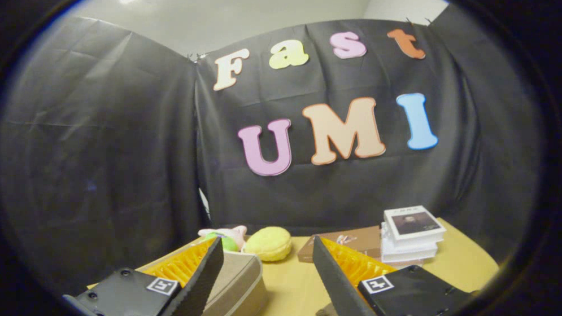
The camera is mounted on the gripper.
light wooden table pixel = (297, 291)
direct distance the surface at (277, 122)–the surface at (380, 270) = 97 centimetres.
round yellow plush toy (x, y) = (269, 242)
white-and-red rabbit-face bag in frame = No.
